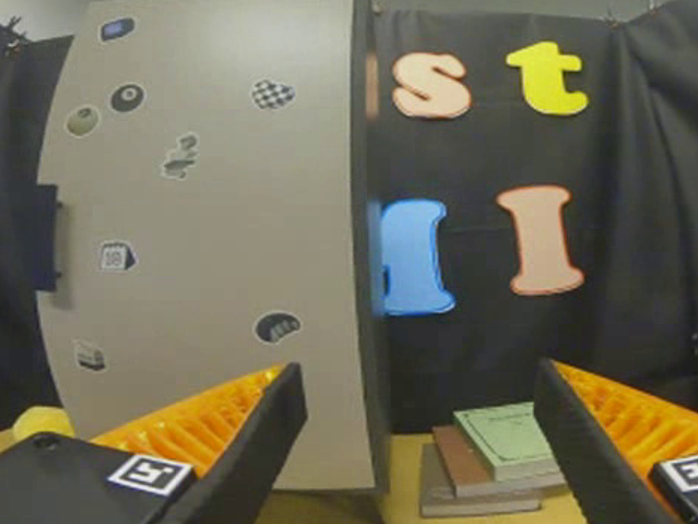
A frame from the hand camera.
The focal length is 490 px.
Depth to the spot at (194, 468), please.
The spot at (194, 468) appears at a camera distance of 3.5 inches.
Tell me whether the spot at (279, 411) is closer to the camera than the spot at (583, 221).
yes
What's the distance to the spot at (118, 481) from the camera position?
Relative to the camera, the spot at (118, 481) sits at a depth of 3.2 inches.
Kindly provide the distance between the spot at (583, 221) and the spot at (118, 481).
The vector from the spot at (583, 221) to the spot at (118, 481) has a length of 39.8 inches.
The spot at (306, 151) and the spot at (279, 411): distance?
The straight-line distance between the spot at (306, 151) and the spot at (279, 411) is 14.2 inches.
